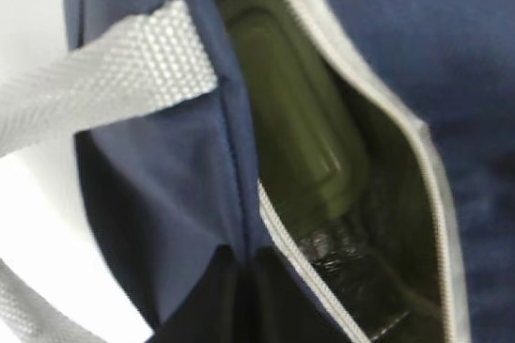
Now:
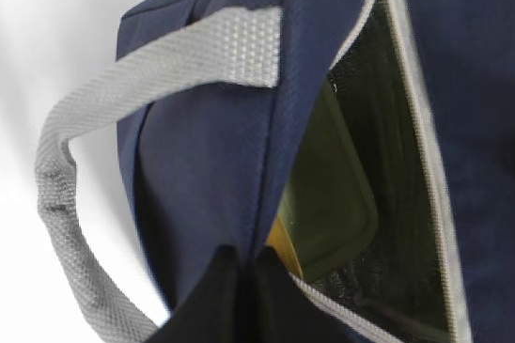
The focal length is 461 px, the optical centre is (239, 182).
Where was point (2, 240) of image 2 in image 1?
out of view
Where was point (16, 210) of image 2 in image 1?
out of view
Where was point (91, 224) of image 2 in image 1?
[4, 170]
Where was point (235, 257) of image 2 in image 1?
on the gripper
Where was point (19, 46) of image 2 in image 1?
out of view
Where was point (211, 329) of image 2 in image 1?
on the gripper
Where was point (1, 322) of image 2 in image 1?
out of view
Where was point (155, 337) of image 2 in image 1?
on the gripper
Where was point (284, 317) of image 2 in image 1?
on the gripper
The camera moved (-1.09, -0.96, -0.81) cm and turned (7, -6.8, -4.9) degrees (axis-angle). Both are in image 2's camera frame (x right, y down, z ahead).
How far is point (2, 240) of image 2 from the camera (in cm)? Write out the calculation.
In image 1: out of view, so can't triangulate
Estimated depth ≈ 28.0 cm
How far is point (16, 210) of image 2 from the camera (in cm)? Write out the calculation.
In image 1: out of view, so can't triangulate
Estimated depth ≈ 28.4 cm
